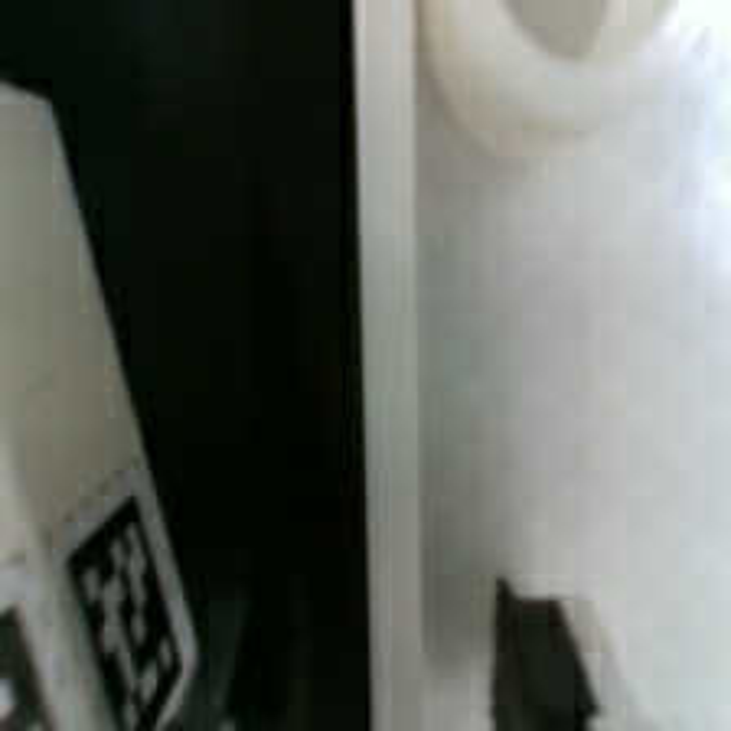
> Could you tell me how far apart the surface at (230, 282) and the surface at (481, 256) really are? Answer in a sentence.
That's roughly 44 mm.
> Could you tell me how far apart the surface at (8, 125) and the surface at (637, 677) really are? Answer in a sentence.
That's roughly 116 mm.
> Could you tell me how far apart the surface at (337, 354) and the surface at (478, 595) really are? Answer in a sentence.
That's roughly 35 mm.
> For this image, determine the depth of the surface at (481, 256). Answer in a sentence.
The depth is 88 mm.
